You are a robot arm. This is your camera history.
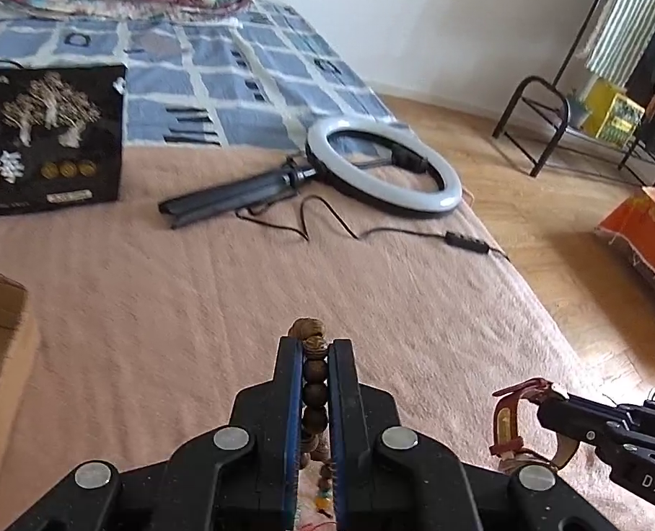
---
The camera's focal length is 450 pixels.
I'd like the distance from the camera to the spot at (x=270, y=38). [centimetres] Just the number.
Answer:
104.7
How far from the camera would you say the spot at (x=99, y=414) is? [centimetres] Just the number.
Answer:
28.3
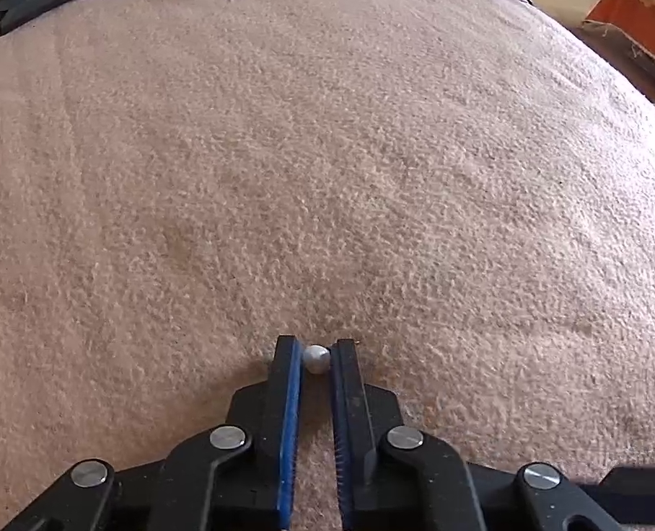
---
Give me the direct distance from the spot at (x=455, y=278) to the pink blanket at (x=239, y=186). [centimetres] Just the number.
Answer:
8.1
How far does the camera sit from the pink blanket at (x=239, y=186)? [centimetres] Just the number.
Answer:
15.3
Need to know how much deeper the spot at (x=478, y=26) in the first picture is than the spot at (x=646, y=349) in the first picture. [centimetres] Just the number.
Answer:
55.4
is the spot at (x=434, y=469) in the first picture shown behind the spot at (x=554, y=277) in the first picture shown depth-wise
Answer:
no
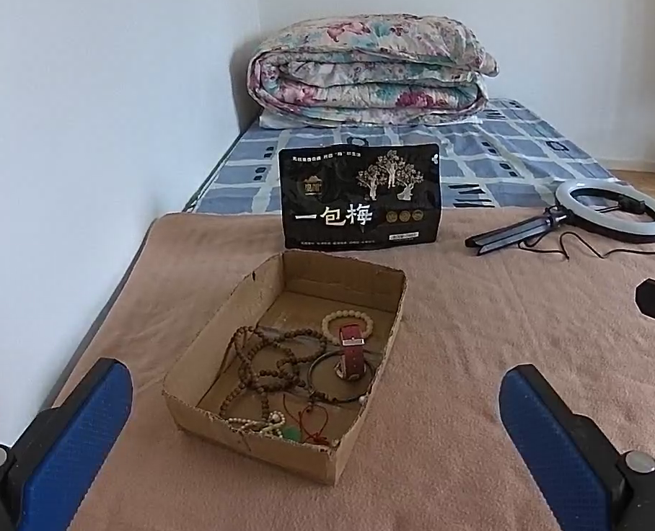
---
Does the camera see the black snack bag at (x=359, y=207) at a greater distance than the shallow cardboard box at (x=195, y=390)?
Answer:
yes
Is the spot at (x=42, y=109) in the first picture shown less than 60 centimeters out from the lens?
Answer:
yes
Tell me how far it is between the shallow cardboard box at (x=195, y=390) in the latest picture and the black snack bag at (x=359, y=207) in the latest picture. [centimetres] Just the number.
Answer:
35.4
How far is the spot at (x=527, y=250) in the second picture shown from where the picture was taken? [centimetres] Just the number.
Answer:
16.2
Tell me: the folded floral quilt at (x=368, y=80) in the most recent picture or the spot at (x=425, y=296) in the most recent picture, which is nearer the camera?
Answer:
spot at (x=425, y=296) in the most recent picture
